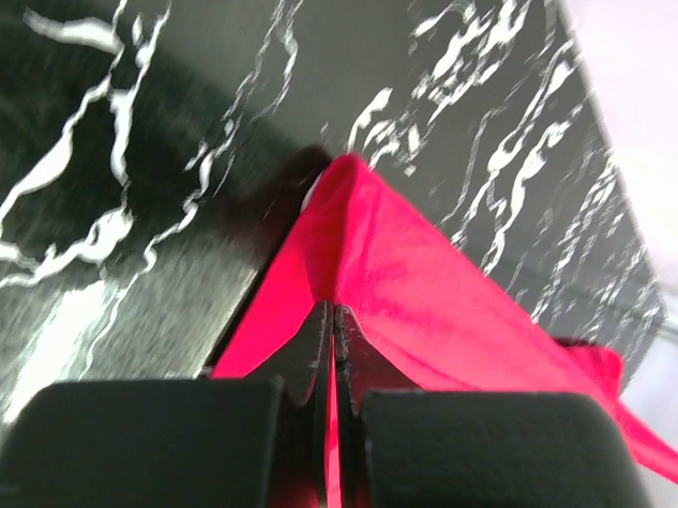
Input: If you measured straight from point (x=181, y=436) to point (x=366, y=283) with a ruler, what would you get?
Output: 20.2 cm.
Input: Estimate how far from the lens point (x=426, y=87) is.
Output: 21.9 cm.
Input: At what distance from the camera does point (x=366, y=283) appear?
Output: 23.1 cm.
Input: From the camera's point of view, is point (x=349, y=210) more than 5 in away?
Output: Yes.
